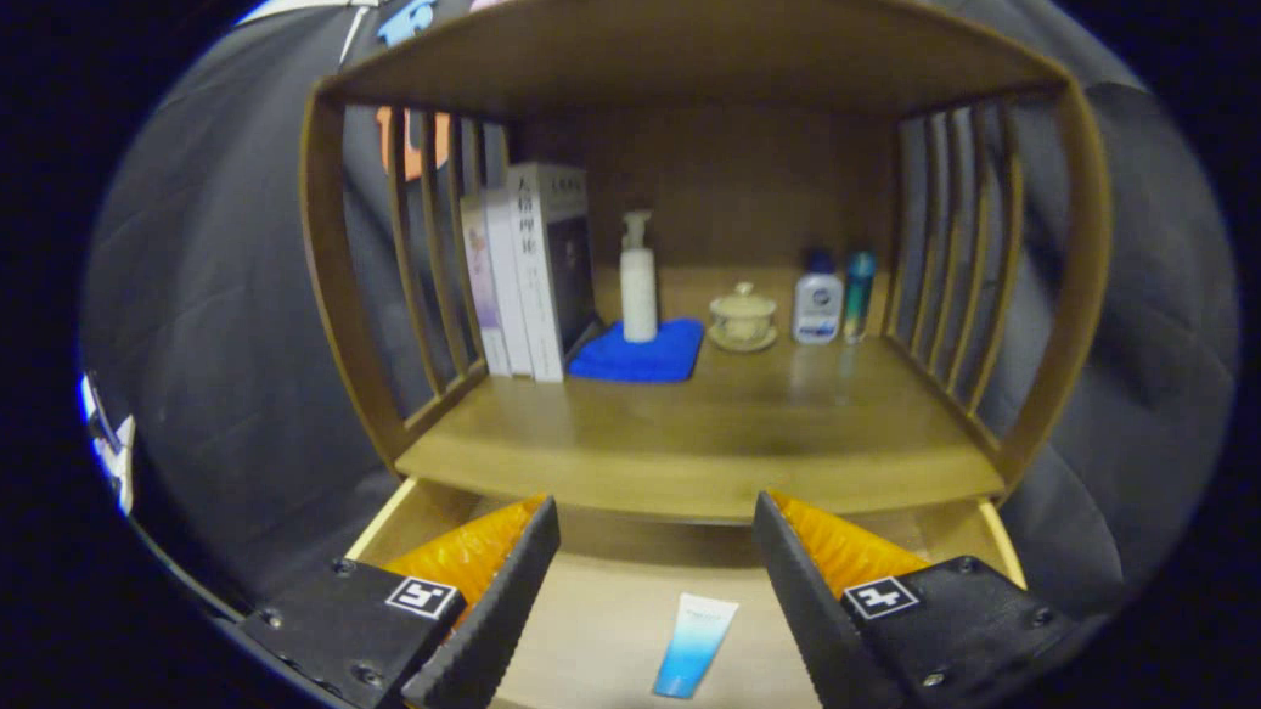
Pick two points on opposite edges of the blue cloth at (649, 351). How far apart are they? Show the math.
Actual size ≈ 14.2 cm
Endpoints: (577, 356), (698, 349)
Apparent size = √((698 − 577)² + (356 − 349)²) = 121 px
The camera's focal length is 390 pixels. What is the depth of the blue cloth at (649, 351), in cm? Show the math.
Distance = focal length × actual size / apparent size = 390 × 14.2 / 121 = 45.8 cm
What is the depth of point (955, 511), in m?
0.244
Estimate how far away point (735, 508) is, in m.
0.238
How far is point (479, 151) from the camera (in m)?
0.375
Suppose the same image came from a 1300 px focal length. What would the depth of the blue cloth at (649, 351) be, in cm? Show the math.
Distance = focal length × actual size / apparent size = 1300 × 14.2 / 121 = 152.6 cm
